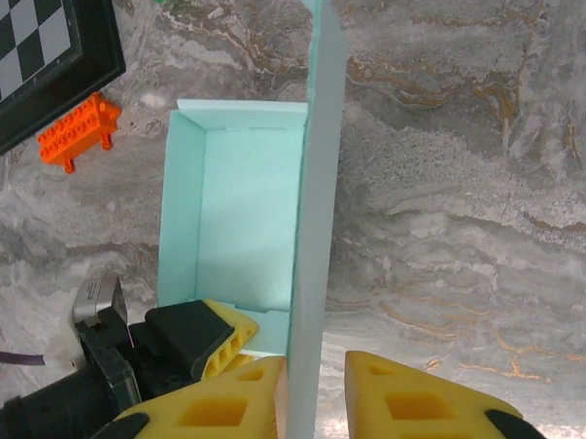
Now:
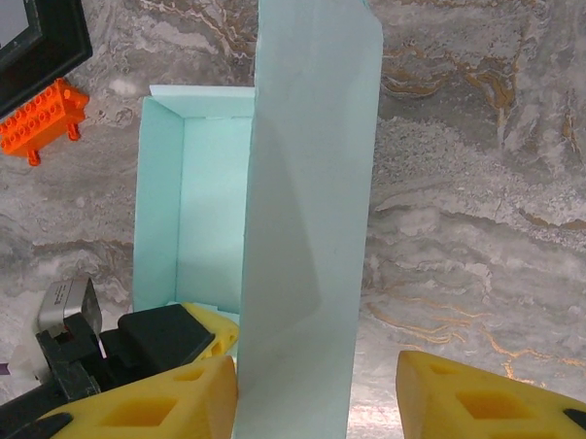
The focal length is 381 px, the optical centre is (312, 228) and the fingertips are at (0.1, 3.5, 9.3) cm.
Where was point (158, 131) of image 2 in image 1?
[183, 141]
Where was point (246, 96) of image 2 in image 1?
[267, 109]
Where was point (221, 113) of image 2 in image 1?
[240, 124]
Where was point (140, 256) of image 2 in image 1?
[165, 257]
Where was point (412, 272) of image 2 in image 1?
[422, 272]
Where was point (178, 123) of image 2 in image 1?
[200, 134]
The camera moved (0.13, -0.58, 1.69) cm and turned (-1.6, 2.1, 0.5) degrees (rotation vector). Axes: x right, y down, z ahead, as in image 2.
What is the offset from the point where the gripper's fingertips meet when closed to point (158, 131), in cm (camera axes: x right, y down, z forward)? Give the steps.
Match in image 1: (183, 141)
Lens distortion: small
Corrected for the turn = (183, 141) rotated by (1.6, -2.1, -0.5) degrees = (165, 130)
Parallax in x = 165 - 158 = 7 px, too small to triangulate
Depth by eye ≈ 27.0 cm
Right of the camera = (x - centre x) × depth / focal length = (158 - 312) × 27.0 / 381 = -10.9 cm
Down from the camera = (y - centre y) × depth / focal length = (131 - 228) × 27.0 / 381 = -6.9 cm
From the fingertips = (right, down, depth) - fingertips = (-10.9, -6.9, 27.0) - (0.1, 3.5, 9.3) = (-11.0, -10.4, 17.7) cm
Between the fingers? no
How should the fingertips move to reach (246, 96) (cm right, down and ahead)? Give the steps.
Match in image 1: (267, 109)
Lens distortion: small
Corrected for the turn = (267, 109) rotated by (1.6, -2.1, -0.5) degrees = (251, 97)
Parallax in x = 251 - 246 = 5 px, too small to triangulate
Depth by eye ≈ 24.2 cm
Right of the camera = (x - centre x) × depth / focal length = (246 - 312) × 24.2 / 381 = -4.2 cm
Down from the camera = (y - centre y) × depth / focal length = (96 - 228) × 24.2 / 381 = -8.4 cm
From the fingertips = (right, down, depth) - fingertips = (-4.2, -8.4, 24.2) - (0.1, 3.5, 9.3) = (-4.3, -11.9, 14.9) cm
Between the fingers? no
